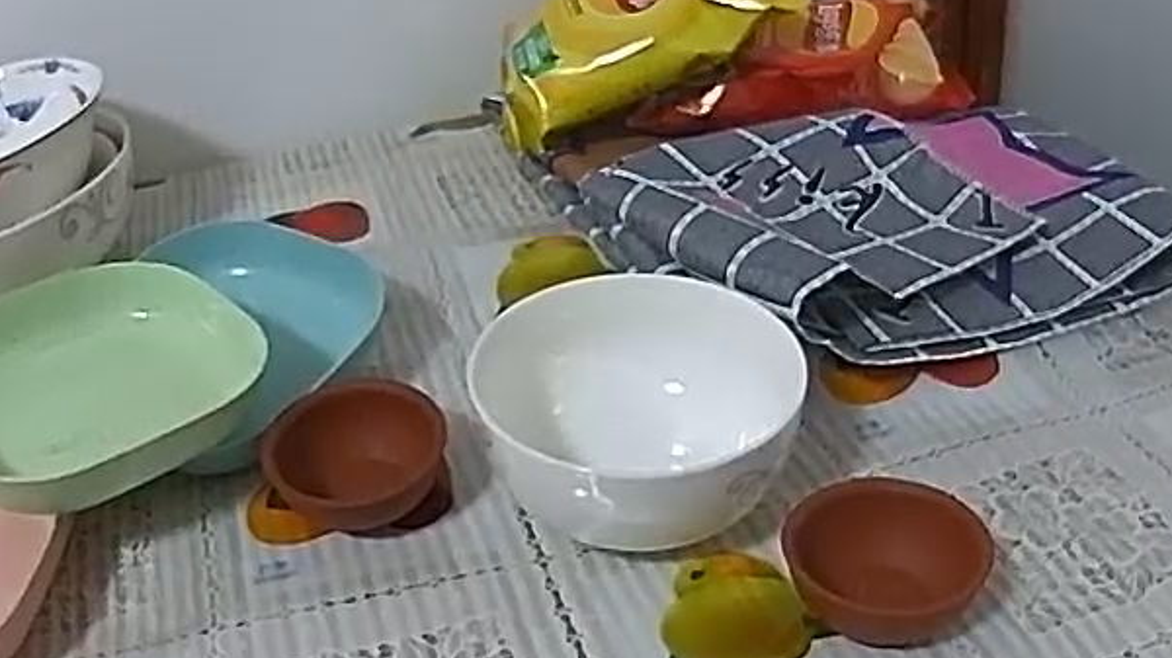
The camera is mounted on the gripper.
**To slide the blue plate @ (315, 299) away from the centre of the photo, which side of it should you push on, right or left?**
right

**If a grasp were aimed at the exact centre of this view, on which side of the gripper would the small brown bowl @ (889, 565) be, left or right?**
right

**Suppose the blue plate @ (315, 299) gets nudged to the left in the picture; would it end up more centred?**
no

